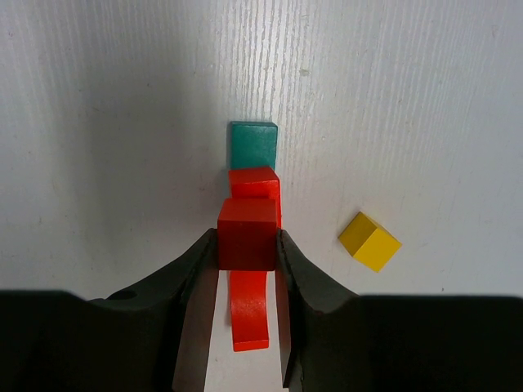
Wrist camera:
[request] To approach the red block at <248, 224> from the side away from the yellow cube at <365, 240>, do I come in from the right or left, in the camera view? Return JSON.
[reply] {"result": "left"}
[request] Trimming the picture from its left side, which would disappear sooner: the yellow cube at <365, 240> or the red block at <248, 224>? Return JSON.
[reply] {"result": "the red block"}
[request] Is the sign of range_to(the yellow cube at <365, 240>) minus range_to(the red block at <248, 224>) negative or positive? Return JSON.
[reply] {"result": "positive"}
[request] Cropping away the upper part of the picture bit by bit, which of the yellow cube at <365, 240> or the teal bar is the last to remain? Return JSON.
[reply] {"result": "the yellow cube"}
